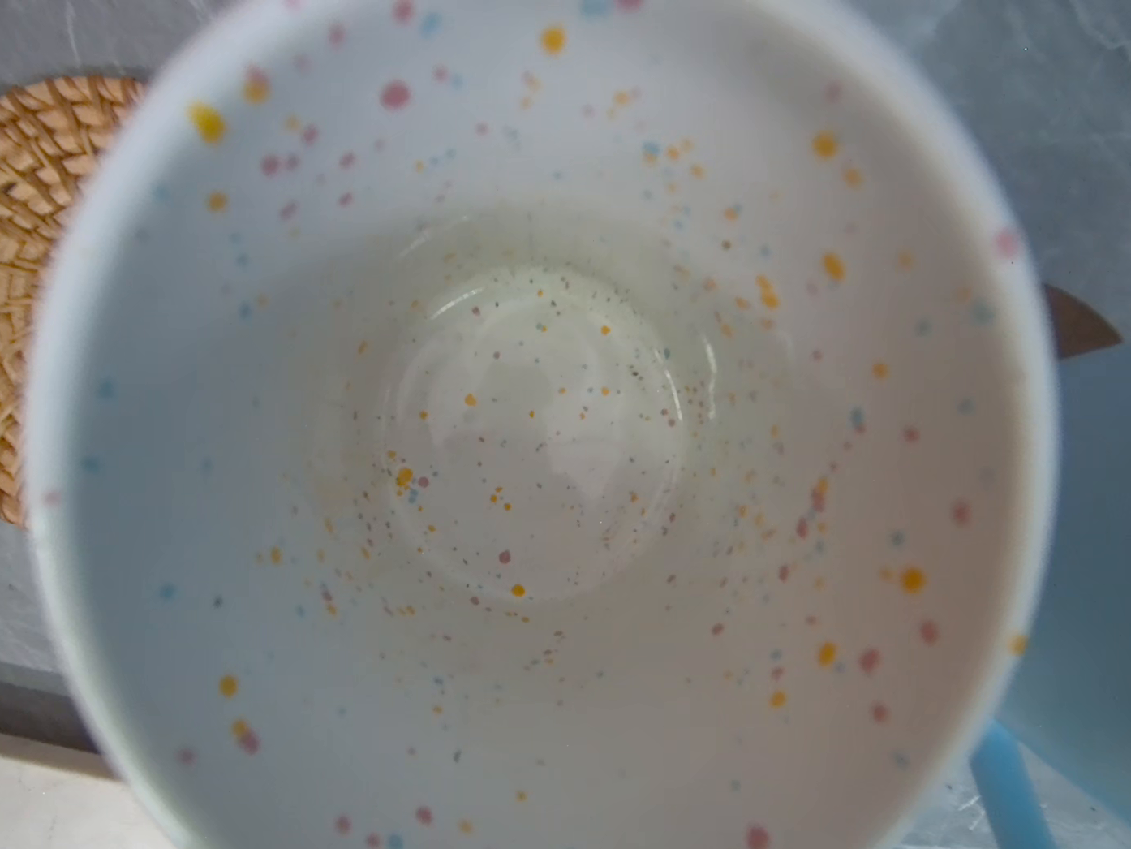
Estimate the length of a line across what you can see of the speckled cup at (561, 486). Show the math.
Actual size ≈ 8.7 cm
Edges: (27, 486), (1053, 486)
Size in pixels = 1053 - 27 = 1026 px
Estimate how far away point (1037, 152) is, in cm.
14.6
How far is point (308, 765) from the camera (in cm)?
6.1
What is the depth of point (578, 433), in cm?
13.2
